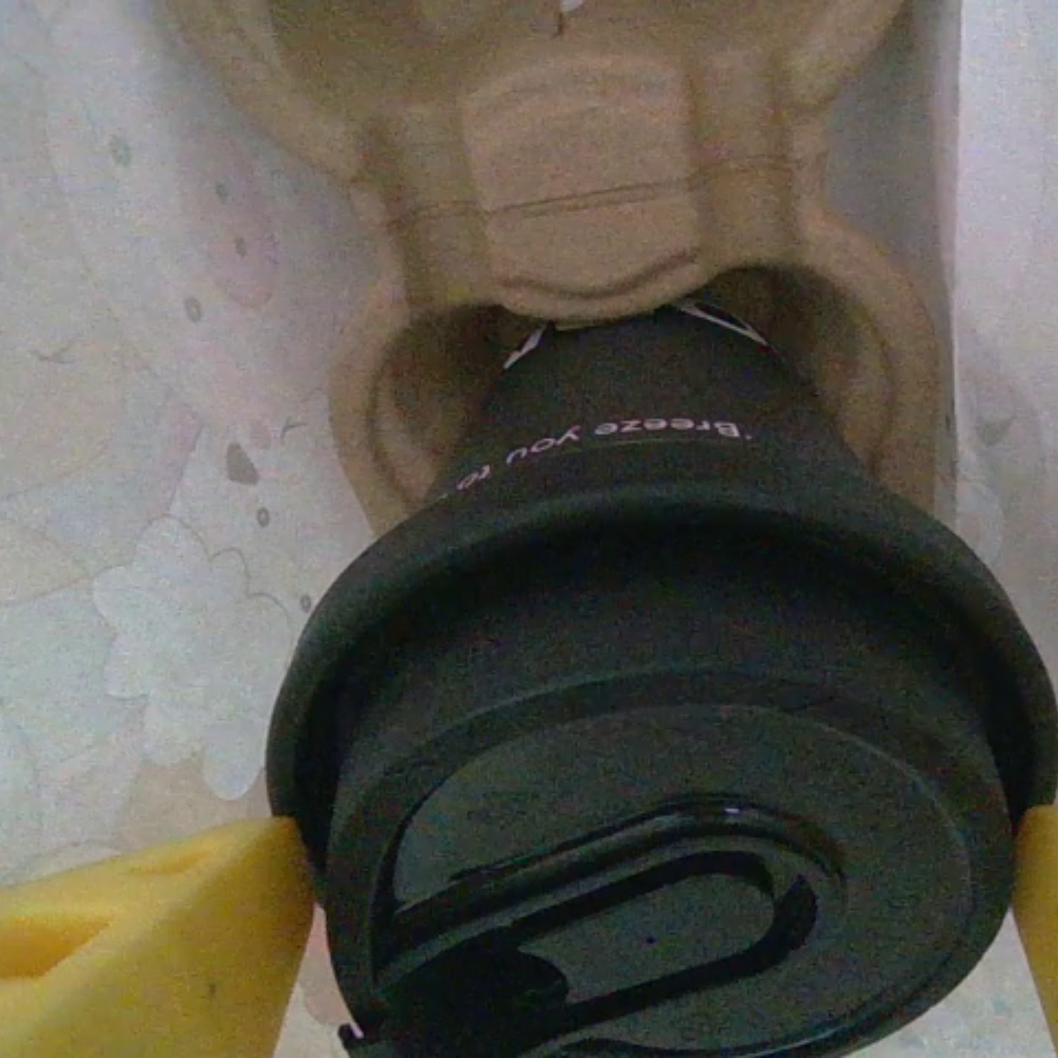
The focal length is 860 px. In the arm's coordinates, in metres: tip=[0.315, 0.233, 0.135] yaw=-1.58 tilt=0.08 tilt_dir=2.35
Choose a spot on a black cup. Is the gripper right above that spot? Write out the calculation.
Black cup: pixel (662, 739)
Where the gripper would land: (662, 855)
Error right in the picture ≈ 0.001 m
Error up in the picture ≈ 0.027 m
Picture right, in the arm's axes = (cos(yaw), sin(yaw)) = (cos(-1.58), sin(-1.58)) = (-0.009, -1.000)
Picture up, in the arm's axes = (-sin(yaw), cos(yaw)) = (1.000, -0.009)
Move = error right × picture right + error up × picture up = 0.001 × (-0.009, -1.000) + 0.027 × (1.000, -0.009) = (0.027, -0.001) m
Target = tip + move = (0.315, 0.233) + (0.027, -0.001) = (0.342, 0.232) m
Length of the move = √(0.027² + (-0.001)²) = 0.027 m
Lined up (within 0.02 m)? 0.027 ≥ 0.02, so no
